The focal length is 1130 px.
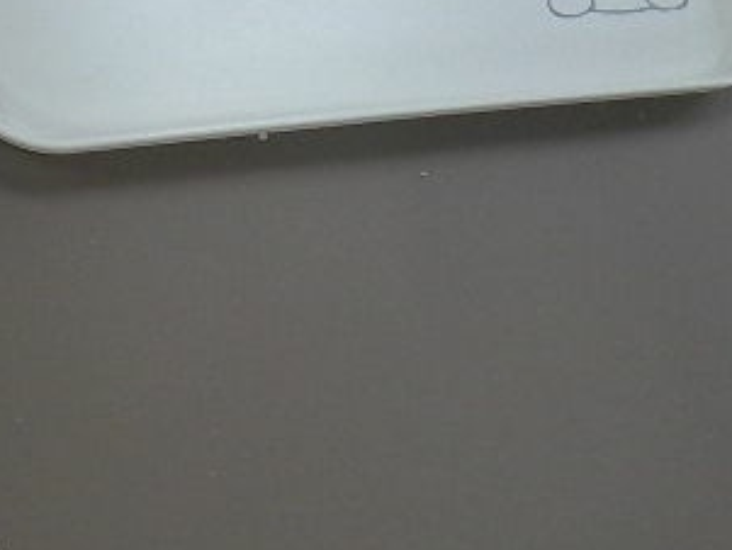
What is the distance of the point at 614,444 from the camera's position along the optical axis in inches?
15.53

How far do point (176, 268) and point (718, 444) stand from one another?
20.0 centimetres

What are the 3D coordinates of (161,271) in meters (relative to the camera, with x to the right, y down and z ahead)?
(-0.064, -0.001, 0.350)

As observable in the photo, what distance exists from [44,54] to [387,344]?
0.470 feet

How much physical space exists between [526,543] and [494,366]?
0.194ft

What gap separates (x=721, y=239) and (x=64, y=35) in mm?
244

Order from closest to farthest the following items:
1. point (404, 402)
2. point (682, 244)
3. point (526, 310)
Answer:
point (404, 402)
point (526, 310)
point (682, 244)

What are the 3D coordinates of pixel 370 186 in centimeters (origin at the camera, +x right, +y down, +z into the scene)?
(0.1, -3.0, 38.4)

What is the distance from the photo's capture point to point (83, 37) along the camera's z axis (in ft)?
1.175

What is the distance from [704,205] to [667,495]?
0.353ft

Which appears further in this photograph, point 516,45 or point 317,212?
point 516,45

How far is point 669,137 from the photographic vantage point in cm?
43.4

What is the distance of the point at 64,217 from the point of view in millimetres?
342

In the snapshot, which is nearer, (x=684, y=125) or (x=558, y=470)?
(x=558, y=470)

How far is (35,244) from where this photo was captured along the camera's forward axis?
1.105ft

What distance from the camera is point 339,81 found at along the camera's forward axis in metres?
0.388

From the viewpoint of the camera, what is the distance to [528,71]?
41.7 centimetres

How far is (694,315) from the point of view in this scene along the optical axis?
1.375ft

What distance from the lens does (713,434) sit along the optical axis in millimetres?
410

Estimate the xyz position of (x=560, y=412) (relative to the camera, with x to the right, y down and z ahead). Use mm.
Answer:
(65, 47, 390)

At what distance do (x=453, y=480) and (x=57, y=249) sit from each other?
14.7 cm

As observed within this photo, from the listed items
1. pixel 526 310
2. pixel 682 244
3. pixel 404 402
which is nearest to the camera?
pixel 404 402

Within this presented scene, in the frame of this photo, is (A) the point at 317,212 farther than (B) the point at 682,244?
No
